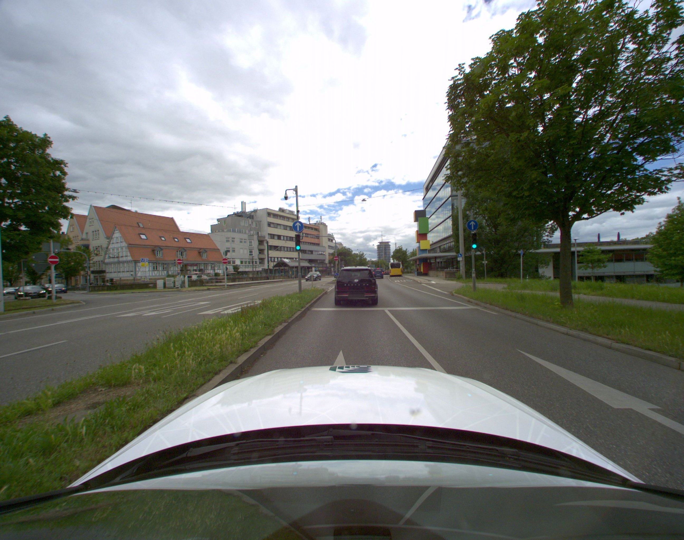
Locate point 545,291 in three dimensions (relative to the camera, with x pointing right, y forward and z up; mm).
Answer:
(7710, 9912, -886)

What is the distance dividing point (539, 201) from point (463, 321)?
410cm

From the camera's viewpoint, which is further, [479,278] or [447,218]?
[447,218]

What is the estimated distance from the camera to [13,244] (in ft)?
49.2

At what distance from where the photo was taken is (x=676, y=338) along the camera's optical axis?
14.3 feet

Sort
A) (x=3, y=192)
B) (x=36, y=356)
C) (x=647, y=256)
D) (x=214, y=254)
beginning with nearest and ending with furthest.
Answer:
(x=36, y=356) → (x=3, y=192) → (x=647, y=256) → (x=214, y=254)

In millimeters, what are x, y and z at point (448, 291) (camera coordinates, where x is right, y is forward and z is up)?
(6986, 17580, -1549)

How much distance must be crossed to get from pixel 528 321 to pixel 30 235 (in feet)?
85.0

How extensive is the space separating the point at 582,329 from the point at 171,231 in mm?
67821

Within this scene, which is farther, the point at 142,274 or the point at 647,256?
the point at 142,274

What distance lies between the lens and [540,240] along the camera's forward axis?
29.4 m

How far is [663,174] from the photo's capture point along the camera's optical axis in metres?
6.84

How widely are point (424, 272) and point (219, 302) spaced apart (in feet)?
130

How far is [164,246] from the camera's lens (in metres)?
51.2

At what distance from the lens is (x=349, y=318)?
8.09 m

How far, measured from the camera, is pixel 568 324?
6001mm

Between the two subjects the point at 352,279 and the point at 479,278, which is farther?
the point at 479,278

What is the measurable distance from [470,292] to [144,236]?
196 feet

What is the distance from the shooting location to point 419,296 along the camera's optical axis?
1449 centimetres

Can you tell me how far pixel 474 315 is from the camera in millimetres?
8333

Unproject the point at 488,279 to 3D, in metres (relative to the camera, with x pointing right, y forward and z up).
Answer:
(13.60, 24.49, -1.01)

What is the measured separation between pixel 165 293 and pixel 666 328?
2879cm

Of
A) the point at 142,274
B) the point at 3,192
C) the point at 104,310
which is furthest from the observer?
the point at 142,274
